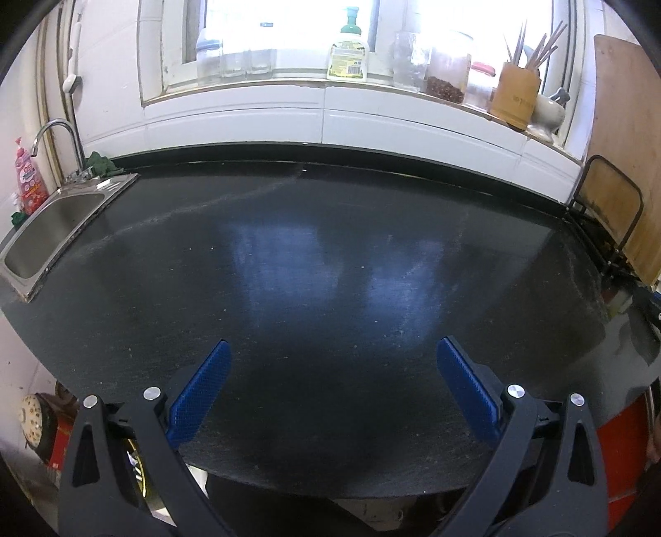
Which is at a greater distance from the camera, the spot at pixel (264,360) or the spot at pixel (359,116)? spot at pixel (359,116)
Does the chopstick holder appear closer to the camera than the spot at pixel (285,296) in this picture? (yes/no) no
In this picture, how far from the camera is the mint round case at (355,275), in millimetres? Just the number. no mint round case visible
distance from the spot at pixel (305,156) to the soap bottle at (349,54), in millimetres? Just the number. 233
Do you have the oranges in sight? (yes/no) no
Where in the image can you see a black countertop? (330,256)
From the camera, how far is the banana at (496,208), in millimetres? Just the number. no banana in view
